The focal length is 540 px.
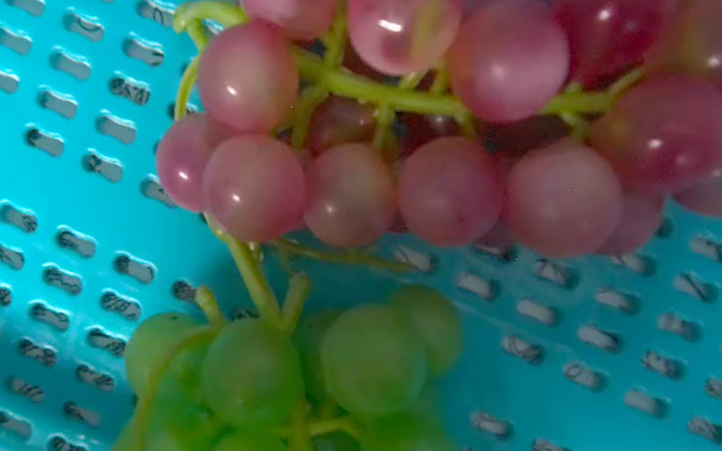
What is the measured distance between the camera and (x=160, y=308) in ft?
0.408

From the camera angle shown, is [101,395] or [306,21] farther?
[101,395]

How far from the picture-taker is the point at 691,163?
101 mm

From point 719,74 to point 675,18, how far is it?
0.011 m

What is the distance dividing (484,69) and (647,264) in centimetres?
7.1

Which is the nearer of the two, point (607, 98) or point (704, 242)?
point (607, 98)

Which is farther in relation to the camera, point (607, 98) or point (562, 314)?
point (562, 314)

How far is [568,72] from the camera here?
103 millimetres

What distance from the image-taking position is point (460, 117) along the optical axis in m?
0.105

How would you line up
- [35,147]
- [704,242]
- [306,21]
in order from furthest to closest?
[704,242], [35,147], [306,21]

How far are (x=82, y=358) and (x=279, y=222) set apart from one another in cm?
6.6

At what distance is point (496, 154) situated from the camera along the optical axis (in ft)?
0.351

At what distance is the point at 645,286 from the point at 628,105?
5.3 centimetres

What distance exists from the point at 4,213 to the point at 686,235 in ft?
0.533

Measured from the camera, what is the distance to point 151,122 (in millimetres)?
124

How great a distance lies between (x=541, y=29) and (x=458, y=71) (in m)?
0.014

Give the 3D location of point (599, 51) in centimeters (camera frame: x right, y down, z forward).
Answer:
(4.0, -2.8, 10.3)

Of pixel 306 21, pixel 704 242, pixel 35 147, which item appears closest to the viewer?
pixel 306 21

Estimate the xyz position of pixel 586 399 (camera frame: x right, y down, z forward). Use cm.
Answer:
(5.2, 3.9, 13.8)

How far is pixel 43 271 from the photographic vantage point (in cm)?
12.1

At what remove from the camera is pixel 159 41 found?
0.124m

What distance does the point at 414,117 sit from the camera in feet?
0.367

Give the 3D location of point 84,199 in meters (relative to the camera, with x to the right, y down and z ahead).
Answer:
(-0.067, -0.006, 0.122)
